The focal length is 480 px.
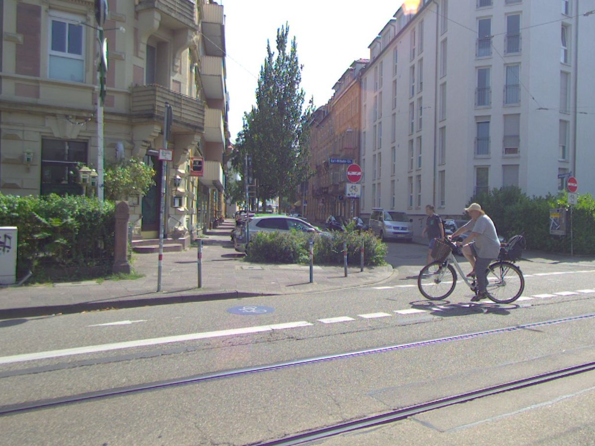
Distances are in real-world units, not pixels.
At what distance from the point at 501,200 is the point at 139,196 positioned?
56.6 ft

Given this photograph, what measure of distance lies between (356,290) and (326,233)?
266 inches

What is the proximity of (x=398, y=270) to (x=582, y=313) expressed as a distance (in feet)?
20.6

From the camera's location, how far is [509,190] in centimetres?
2367

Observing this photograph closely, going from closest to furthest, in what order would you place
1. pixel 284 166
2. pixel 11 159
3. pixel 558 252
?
pixel 11 159, pixel 558 252, pixel 284 166

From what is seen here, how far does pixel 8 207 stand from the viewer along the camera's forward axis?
371 inches

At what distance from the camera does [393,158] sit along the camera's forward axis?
39.2 metres

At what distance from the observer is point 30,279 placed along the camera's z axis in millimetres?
9383

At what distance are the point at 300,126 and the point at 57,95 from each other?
13717 mm

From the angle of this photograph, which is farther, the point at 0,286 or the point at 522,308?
the point at 0,286

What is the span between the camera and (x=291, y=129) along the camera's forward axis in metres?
27.7

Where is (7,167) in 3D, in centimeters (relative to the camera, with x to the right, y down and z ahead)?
(-844, -157, 1431)

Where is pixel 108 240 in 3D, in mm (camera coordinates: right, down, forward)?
(-3953, 353, 10269)

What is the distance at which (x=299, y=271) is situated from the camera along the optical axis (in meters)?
12.1

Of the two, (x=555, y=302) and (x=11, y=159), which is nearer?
(x=555, y=302)

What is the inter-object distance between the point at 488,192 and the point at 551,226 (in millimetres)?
7184

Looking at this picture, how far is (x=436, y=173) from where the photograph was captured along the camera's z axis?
31055 millimetres

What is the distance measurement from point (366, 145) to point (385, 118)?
19.9ft

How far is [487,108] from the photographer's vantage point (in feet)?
87.0

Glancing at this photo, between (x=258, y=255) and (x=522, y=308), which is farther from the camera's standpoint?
(x=258, y=255)

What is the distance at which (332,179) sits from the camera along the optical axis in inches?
2363

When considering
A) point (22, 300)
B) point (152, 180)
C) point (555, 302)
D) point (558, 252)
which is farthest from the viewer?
point (558, 252)

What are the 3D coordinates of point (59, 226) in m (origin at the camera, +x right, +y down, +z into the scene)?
(-4.71, 0.06, 9.76)
